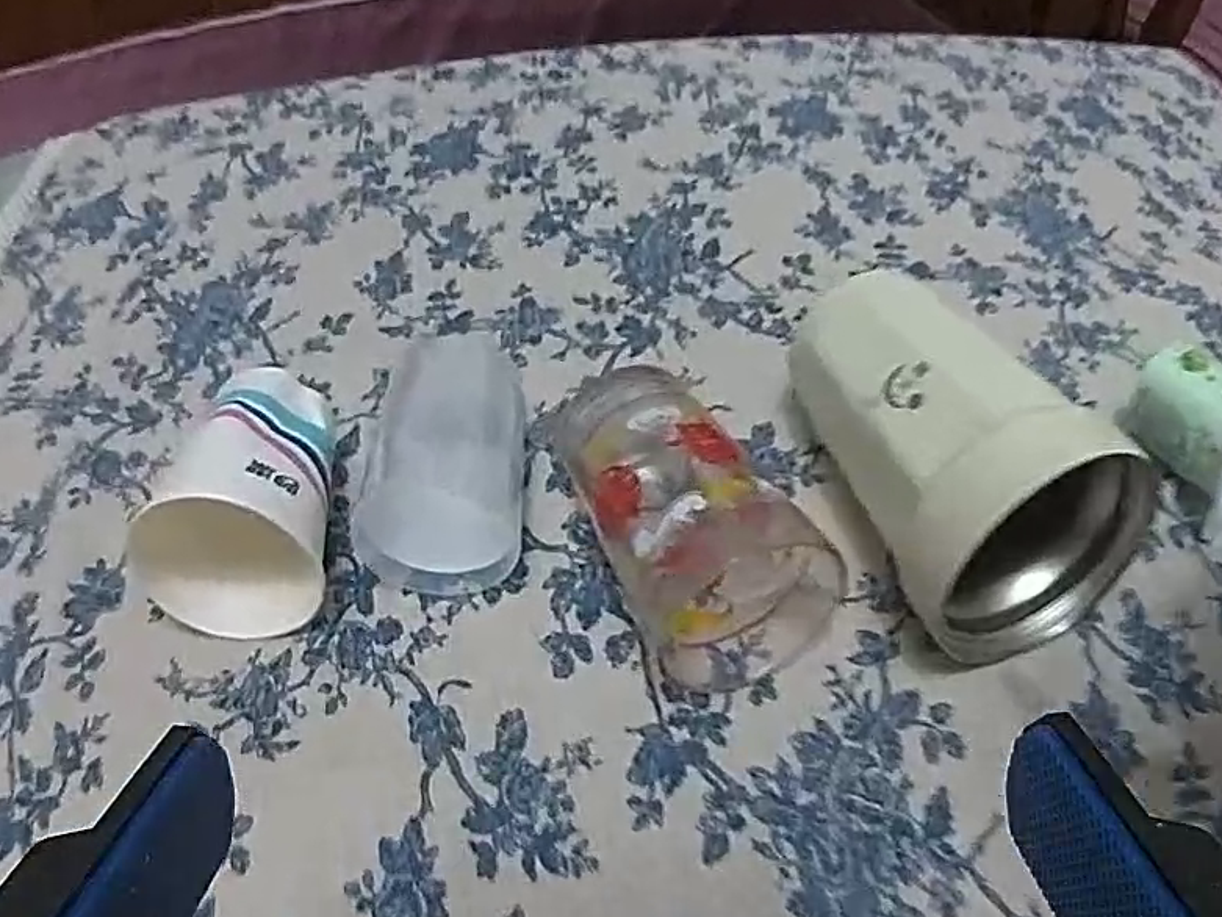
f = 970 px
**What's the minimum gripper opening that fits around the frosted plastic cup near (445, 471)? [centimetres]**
Around 5.6cm across.

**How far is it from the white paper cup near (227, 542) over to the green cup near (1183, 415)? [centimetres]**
approx 36.4cm

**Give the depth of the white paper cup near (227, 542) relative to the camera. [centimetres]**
About 30.1cm from the camera.

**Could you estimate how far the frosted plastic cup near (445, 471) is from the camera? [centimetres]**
Roughly 32.6cm from the viewpoint.

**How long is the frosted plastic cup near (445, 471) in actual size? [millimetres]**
Around 95mm long.

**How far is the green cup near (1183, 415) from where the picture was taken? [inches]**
It's about 13.5in away.

